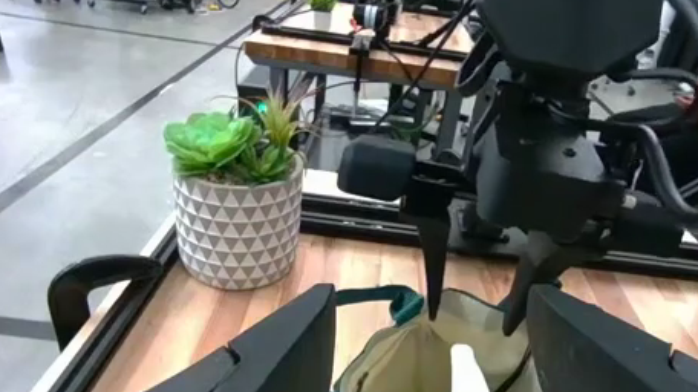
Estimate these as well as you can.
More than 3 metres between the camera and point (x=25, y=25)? yes
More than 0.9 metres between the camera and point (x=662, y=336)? no
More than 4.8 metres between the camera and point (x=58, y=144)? no
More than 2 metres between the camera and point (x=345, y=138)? yes
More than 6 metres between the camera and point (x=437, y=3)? no
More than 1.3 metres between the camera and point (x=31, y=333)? yes
